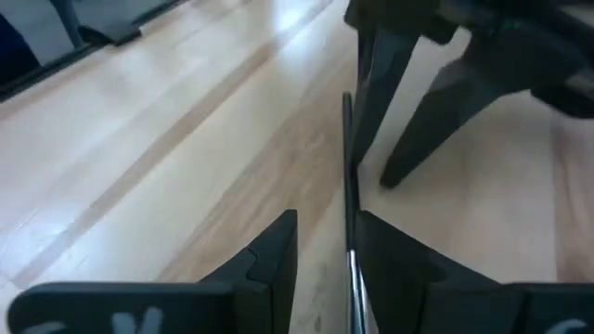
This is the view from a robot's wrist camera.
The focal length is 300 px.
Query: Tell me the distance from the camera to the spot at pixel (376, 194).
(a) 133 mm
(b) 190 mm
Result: (a)
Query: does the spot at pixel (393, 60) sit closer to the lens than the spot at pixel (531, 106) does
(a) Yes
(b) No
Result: (a)
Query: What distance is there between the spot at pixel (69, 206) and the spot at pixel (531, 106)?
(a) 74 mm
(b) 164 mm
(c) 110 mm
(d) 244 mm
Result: (d)
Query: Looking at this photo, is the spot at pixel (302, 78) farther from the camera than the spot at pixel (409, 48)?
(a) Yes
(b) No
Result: (a)
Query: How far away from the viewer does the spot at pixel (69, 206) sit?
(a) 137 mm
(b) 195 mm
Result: (a)
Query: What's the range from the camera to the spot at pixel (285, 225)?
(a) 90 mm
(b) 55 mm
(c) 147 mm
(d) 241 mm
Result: (a)
